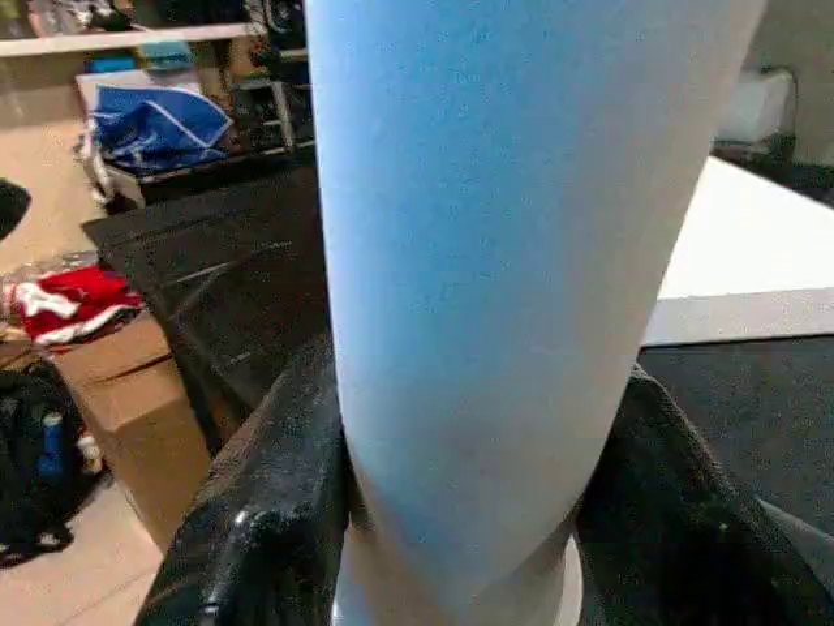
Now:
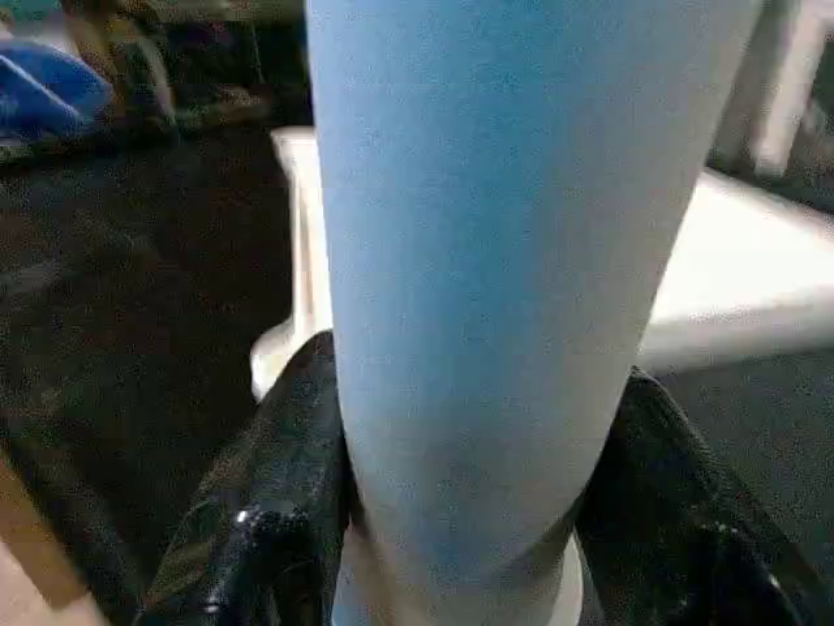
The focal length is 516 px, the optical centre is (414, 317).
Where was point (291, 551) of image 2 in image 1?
on the gripper
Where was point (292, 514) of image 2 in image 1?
on the gripper
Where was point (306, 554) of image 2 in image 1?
on the gripper
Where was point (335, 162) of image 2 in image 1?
on the gripper
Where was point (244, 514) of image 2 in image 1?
on the gripper
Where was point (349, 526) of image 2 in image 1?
on the gripper
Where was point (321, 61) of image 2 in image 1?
on the gripper
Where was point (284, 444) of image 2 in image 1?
on the gripper
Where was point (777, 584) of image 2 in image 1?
on the gripper
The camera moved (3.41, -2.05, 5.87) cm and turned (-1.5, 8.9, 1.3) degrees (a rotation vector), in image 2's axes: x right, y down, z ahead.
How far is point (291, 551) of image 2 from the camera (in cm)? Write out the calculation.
Same point in image 1: it moves with the camera, so can't triangulate
Depth ≈ 5.9 cm
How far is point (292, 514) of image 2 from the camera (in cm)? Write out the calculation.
Same point in image 1: it moves with the camera, so can't triangulate
Depth ≈ 5.9 cm
